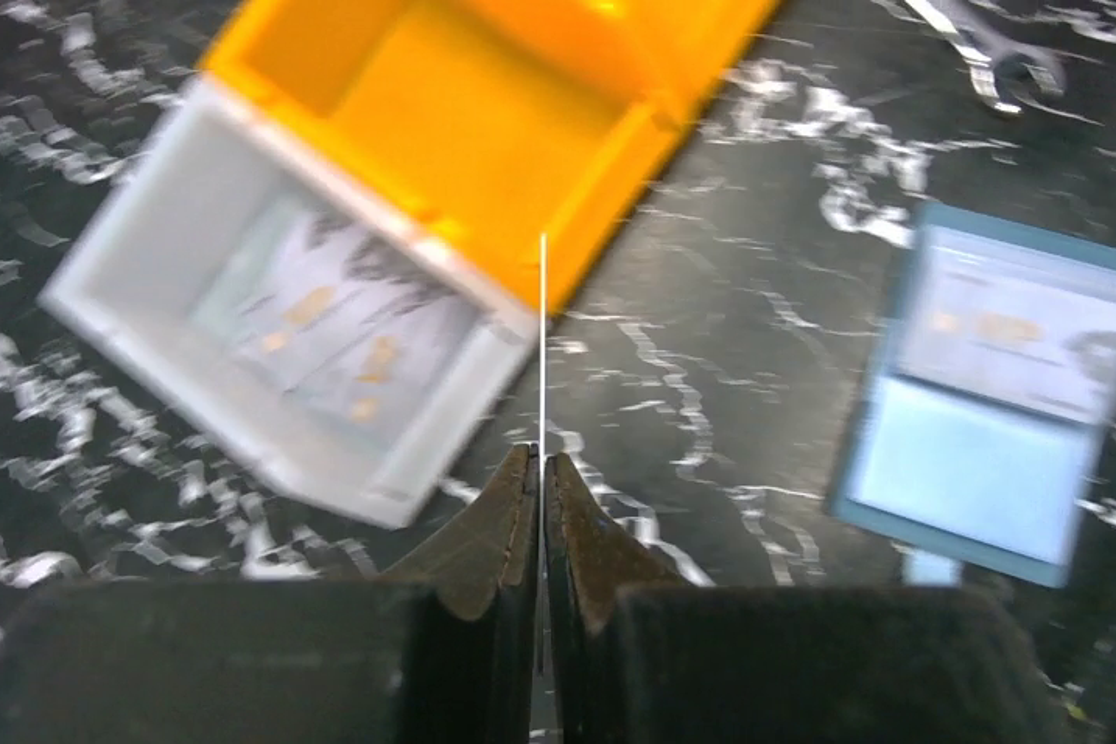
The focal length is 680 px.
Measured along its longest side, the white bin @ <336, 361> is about 190 mm.
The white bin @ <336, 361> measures 128 mm across.
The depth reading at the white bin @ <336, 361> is 349 mm.
